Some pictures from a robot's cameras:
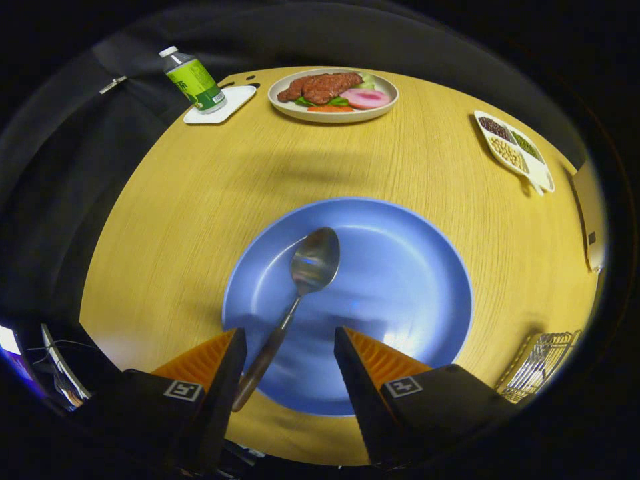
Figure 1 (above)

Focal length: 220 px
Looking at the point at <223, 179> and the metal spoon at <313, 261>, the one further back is the point at <223, 179>.
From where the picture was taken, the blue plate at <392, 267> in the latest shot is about 7 in away.
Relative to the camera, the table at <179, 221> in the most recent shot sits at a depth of 9 in.
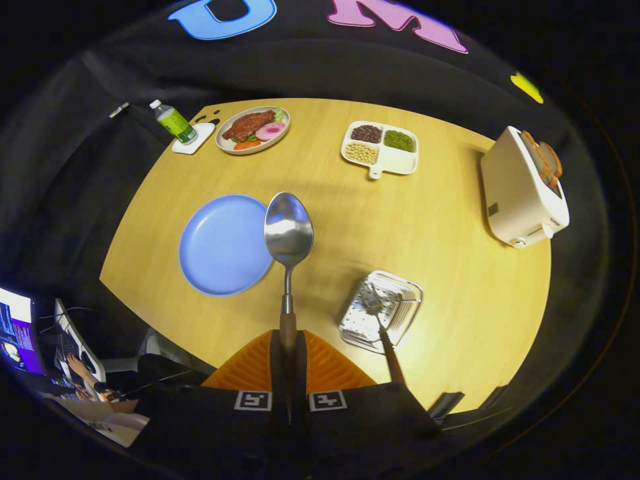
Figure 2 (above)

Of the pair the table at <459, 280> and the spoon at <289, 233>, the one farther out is the table.
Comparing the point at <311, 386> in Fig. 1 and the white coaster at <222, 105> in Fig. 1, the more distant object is the white coaster at <222, 105> in Fig. 1.
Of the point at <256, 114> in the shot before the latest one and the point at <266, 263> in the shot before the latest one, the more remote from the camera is the point at <256, 114> in the shot before the latest one.
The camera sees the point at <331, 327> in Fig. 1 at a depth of 6 in.
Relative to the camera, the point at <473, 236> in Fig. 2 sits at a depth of 13 in.
